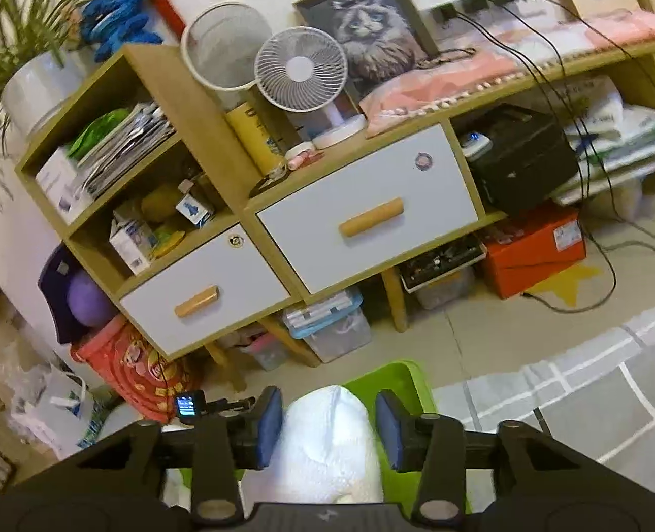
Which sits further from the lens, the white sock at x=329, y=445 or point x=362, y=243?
point x=362, y=243
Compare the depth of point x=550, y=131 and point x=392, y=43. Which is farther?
point x=392, y=43
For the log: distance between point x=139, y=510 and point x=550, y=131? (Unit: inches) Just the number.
28.1
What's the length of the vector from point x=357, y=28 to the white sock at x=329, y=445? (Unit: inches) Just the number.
34.7
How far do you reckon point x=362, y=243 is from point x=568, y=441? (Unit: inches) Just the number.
21.5
